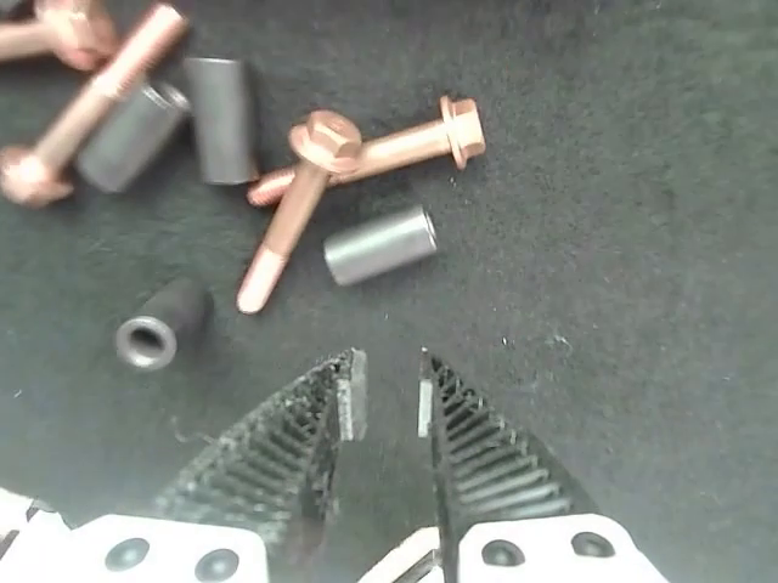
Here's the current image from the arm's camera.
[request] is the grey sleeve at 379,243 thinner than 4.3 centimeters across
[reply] Yep.
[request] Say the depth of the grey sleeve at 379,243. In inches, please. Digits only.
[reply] 7.3
